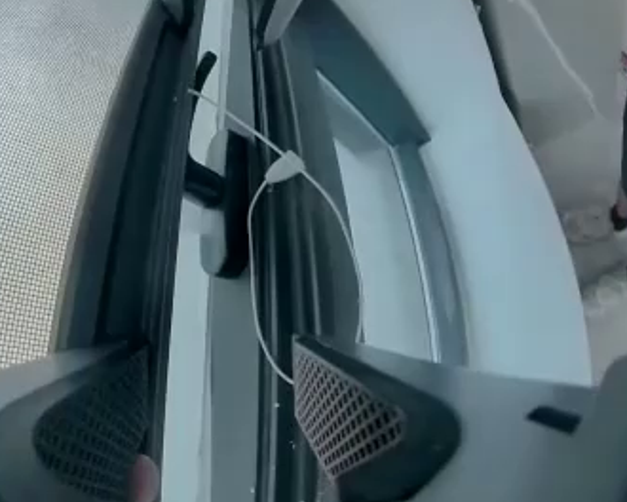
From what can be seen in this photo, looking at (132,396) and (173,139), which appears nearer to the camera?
(132,396)

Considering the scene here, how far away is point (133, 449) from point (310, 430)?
2.21 inches

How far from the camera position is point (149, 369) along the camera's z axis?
0.270 ft

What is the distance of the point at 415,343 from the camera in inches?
26.40

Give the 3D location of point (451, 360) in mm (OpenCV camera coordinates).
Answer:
(314, 244, 651)

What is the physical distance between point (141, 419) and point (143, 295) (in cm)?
4.1

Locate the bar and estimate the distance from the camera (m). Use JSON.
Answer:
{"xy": [238, 223], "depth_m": 0.149}

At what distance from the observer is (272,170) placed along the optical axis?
147 mm

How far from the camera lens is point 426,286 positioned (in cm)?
72.0

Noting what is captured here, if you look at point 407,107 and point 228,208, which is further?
point 407,107

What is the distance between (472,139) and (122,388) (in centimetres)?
83.8

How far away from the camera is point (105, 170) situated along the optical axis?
0.260 ft

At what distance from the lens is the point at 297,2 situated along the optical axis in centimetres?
14.4

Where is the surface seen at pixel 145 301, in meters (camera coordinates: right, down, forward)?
(-0.056, 0.019, 0.087)

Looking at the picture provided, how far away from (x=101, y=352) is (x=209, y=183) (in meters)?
0.101

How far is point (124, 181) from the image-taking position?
3.33 inches

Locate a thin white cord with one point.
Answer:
[265, 181]

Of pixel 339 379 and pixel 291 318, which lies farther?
pixel 291 318

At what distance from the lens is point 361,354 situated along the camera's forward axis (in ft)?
0.257
